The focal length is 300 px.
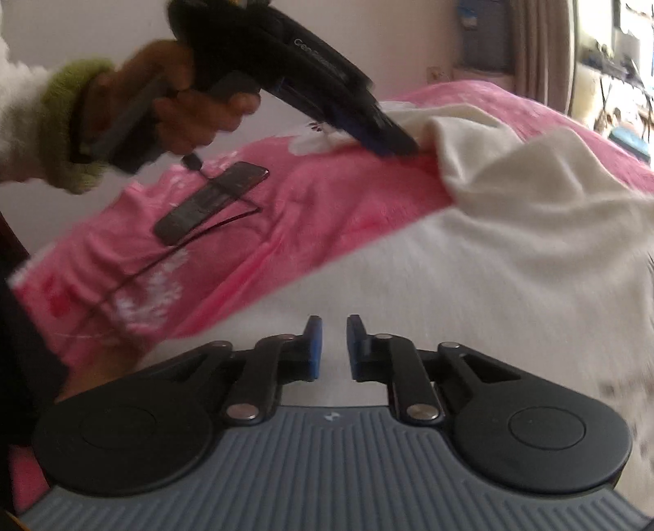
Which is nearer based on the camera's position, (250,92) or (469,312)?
(250,92)

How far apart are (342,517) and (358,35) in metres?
1.38

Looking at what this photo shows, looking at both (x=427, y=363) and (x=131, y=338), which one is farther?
(x=131, y=338)

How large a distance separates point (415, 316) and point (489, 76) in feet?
4.61

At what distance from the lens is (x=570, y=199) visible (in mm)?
256

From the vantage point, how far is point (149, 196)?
367 mm

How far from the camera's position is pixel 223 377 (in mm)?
74

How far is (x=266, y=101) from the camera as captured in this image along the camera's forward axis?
107.8 centimetres

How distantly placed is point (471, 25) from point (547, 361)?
4.846 feet

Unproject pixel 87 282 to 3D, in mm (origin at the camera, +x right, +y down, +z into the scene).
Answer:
(-297, 33, 282)

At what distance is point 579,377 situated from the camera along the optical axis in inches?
6.13

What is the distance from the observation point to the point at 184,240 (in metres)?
0.30

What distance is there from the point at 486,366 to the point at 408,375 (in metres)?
0.02

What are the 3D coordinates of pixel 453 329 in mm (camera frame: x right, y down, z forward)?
(90, 55, 208)

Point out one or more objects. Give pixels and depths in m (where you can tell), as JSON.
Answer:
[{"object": "cable", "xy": [233, 218]}, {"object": "sweater", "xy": [491, 266], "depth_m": 0.242}, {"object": "blanket", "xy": [307, 196]}]

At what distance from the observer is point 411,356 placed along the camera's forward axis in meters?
0.08

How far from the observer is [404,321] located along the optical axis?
0.713ft

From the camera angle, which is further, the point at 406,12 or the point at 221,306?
the point at 406,12
